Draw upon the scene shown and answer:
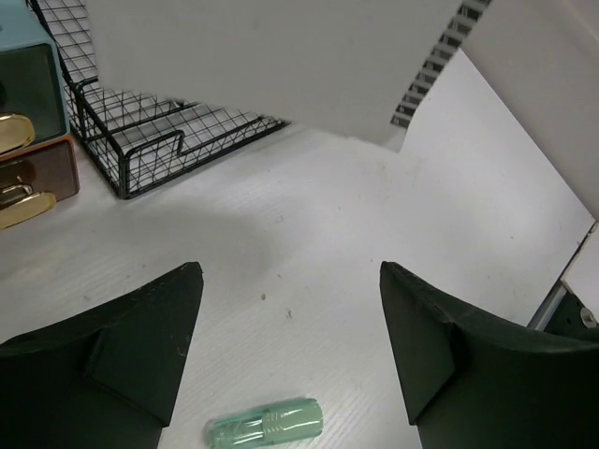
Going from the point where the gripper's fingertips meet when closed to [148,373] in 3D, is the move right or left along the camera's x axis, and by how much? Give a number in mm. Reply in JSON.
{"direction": "left", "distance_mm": 36}

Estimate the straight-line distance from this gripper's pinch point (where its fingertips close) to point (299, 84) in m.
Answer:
0.108

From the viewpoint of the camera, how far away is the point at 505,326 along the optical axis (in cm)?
8.0

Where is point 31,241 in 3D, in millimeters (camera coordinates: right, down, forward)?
(-190, 8, 254)

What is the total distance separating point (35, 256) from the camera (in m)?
0.252

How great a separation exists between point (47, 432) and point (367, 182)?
0.378 meters

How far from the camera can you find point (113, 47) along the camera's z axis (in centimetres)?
17.9

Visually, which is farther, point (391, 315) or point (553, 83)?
point (553, 83)

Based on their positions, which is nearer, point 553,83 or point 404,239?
point 404,239

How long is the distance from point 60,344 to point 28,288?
0.224 m

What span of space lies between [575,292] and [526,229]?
104mm

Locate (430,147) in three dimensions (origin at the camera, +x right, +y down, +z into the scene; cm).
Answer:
(17.0, -11.0, 48.6)

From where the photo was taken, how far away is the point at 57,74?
0.176 metres

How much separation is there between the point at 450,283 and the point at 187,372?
0.288 m

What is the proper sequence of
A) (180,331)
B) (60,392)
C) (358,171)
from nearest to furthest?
(60,392), (180,331), (358,171)

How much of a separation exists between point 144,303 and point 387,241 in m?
0.321

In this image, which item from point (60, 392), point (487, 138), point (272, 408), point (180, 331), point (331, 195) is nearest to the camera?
point (60, 392)

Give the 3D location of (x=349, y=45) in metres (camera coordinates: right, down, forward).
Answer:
(0.024, -0.092, 0.182)

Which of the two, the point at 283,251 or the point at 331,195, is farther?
the point at 331,195

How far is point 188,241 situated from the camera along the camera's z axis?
301mm

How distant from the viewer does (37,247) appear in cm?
25.5

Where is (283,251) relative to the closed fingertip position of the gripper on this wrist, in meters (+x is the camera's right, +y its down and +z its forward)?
(-0.011, 0.003, 0.185)

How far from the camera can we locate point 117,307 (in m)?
0.096

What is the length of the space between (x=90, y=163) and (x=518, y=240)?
19.85 inches

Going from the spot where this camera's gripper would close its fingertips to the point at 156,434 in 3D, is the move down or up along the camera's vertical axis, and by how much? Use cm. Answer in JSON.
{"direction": "down", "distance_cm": 4.3}

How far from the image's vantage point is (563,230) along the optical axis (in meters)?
0.542

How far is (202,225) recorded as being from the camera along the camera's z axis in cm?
31.2
